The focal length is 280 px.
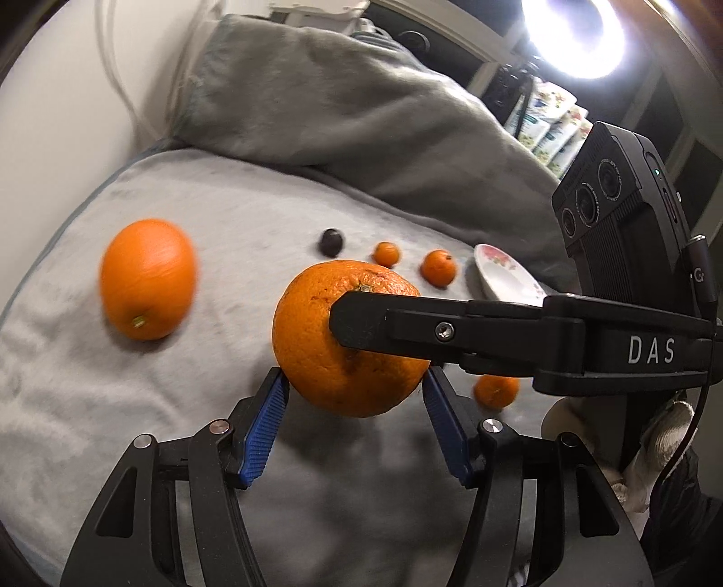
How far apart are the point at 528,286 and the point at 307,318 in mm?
417

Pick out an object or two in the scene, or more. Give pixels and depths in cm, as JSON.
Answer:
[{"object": "large orange", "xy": [316, 343], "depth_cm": 10.0}, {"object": "grey pillow", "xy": [316, 99], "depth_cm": 26.6}, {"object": "grey blanket", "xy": [135, 406], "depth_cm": 10.2}, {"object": "flowered dish", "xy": [506, 275], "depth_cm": 39.2}]

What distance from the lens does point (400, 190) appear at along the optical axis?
0.375 meters

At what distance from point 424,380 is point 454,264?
0.680ft

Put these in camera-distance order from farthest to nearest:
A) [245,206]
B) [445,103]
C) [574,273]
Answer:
[574,273] → [445,103] → [245,206]

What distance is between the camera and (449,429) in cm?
8.3

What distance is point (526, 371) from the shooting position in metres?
0.054

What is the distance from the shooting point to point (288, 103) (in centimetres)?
26.7

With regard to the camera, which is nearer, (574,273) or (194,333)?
(194,333)

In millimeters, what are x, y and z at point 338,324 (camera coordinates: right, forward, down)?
(-6, 92, 8)

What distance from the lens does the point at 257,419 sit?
81 mm

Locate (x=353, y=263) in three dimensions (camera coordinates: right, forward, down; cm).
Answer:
(-0.1, 11.9, -1.6)

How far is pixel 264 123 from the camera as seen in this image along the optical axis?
28.0cm

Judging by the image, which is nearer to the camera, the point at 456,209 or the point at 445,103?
the point at 445,103

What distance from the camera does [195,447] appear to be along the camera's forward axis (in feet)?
0.203

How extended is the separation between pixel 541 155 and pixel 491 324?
0.682 m

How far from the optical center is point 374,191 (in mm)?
380

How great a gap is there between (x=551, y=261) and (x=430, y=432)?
505 mm
